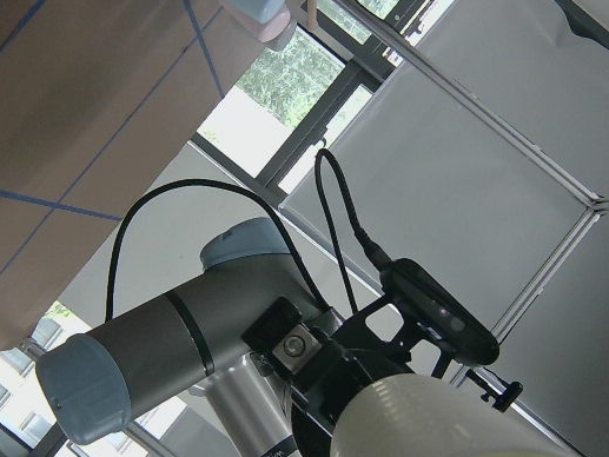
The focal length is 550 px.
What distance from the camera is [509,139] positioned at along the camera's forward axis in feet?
4.642

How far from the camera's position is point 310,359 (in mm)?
273

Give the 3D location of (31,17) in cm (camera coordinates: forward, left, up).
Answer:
(58.6, 29.0, 22.5)

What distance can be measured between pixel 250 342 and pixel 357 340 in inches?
4.39

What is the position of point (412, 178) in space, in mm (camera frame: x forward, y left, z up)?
(2572, -506, 233)

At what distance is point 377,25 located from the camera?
54.64 inches

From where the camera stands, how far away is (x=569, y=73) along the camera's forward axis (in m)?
2.688

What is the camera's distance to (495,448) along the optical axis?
0.482 ft

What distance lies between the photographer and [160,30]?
862 mm

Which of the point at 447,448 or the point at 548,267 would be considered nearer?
the point at 447,448

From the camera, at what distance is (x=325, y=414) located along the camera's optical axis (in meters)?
0.267

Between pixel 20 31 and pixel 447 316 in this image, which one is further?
pixel 20 31

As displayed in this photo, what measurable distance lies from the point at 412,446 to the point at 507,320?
1.377 meters

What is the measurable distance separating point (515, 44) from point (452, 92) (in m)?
1.540

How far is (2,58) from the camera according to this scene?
591 millimetres

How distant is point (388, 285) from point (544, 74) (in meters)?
2.679

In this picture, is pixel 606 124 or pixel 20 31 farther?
pixel 606 124

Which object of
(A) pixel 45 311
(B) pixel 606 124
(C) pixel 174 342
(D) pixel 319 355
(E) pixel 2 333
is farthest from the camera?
(B) pixel 606 124

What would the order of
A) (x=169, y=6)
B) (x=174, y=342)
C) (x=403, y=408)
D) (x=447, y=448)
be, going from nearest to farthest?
1. (x=447, y=448)
2. (x=403, y=408)
3. (x=174, y=342)
4. (x=169, y=6)

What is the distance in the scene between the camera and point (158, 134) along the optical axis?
1.172 metres

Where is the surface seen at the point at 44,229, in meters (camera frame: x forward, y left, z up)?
(0.992, 0.473, -0.001)

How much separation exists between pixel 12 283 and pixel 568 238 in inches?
50.68

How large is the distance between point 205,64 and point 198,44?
0.102 m
